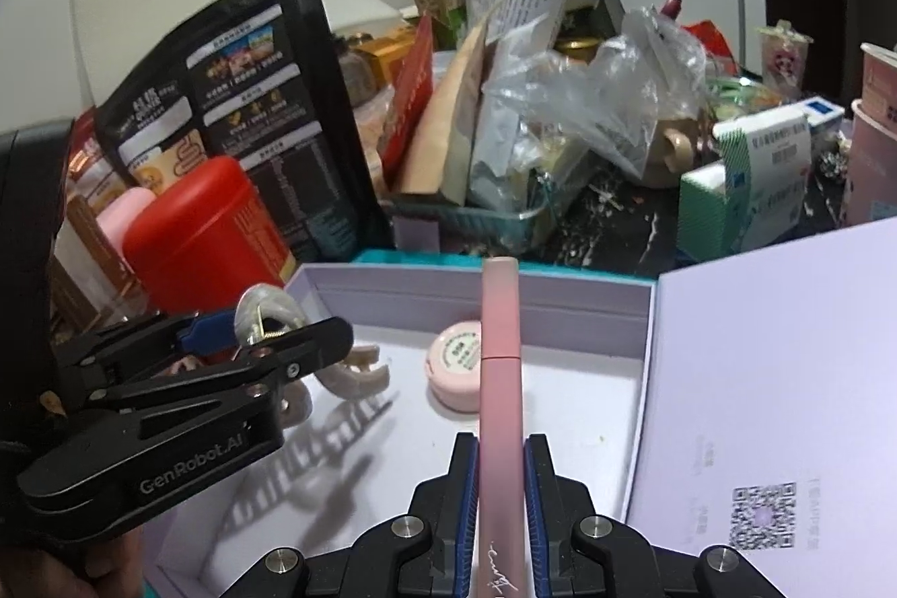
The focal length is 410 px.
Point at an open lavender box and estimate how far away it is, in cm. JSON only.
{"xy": [577, 294], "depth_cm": 20.2}
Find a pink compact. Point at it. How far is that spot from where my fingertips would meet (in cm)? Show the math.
Where the fingertips would meet: at (504, 450), depth ≈ 12.9 cm
Pink compact: at (457, 363), depth ≈ 21.7 cm
Forward = object depth - fingertip depth = 21.7 - 12.9 = 8.8 cm
Right of the fingertips ≈ -2.4 cm
Down from the fingertips ≈ -2.2 cm
Straight-line distance = √(forward² + right² + down²) = √(8.8² + (-2.4)² + (-2.2)²) = 9.4 cm
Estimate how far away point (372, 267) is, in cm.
23.6
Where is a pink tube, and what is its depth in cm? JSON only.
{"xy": [501, 456], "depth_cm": 11.4}
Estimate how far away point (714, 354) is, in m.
0.134
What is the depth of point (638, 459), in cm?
12.9
